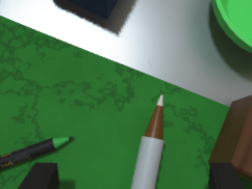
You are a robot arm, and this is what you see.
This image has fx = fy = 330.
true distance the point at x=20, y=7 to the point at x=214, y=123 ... 6.0 inches
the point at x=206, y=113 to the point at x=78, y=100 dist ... 3.4 inches
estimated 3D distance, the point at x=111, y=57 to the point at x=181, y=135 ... 2.8 inches
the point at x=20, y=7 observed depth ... 9.1 inches
